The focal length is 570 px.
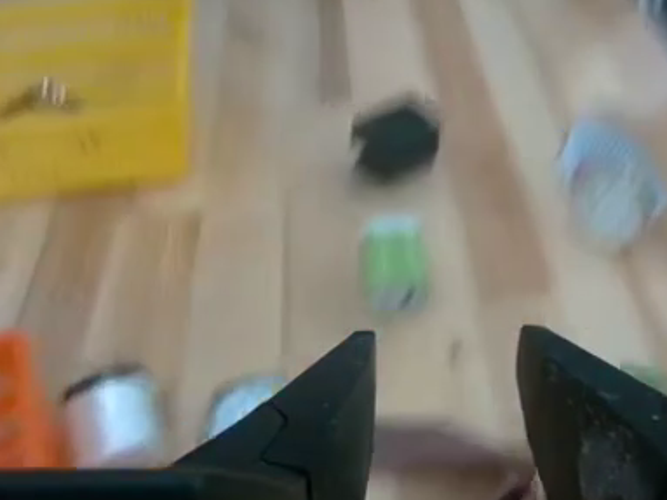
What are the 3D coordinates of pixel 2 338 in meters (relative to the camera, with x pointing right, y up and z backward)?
(-0.113, -0.031, -0.208)

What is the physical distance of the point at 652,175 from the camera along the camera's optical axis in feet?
1.00

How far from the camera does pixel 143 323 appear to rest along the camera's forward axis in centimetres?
27.4

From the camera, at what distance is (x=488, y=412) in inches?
9.15

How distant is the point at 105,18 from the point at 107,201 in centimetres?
11.6

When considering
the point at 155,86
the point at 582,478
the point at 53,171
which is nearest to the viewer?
the point at 582,478

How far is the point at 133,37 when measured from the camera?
0.36 meters

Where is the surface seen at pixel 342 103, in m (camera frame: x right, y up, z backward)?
(0.007, 0.093, -0.364)

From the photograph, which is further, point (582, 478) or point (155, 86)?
point (155, 86)

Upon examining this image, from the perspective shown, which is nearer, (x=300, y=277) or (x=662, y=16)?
(x=300, y=277)

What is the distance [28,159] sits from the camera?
30.2cm

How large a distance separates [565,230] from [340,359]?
234mm

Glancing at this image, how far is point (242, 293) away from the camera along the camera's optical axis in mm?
280

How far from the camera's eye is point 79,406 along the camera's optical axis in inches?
8.60

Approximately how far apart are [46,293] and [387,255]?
16.7 centimetres

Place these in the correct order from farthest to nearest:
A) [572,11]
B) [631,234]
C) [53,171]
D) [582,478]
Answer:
[572,11], [53,171], [631,234], [582,478]

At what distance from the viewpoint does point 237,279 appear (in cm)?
28.5

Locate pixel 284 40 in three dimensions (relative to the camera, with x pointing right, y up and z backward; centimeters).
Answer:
(-3.4, 14.9, -41.0)

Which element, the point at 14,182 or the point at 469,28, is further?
the point at 469,28

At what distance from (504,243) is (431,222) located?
40 millimetres

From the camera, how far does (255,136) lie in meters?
0.35

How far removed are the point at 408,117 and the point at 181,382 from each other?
0.17 meters

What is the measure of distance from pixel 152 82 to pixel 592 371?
1.193 feet
